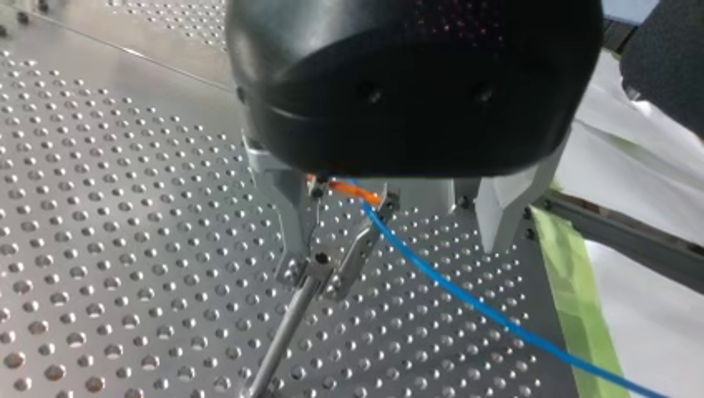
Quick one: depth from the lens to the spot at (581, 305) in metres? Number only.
0.443
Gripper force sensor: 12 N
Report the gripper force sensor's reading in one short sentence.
The gripper force sensor reads 12 N.
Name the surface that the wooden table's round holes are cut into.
It's a metal surface, not wooden.
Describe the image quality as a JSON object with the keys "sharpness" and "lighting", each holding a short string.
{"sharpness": "slightly soft", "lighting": "bright enough to see clearly"}
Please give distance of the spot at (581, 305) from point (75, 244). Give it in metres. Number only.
0.397
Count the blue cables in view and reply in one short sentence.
There is one blue cable.
